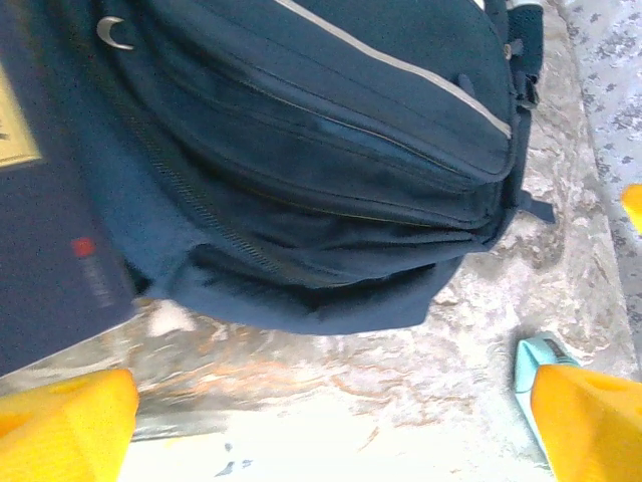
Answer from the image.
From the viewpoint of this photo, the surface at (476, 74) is 10.3 in away.
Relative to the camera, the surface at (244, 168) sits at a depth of 6.9 in.
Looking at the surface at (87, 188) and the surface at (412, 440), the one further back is the surface at (412, 440).
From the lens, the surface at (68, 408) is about 2.8 in away.
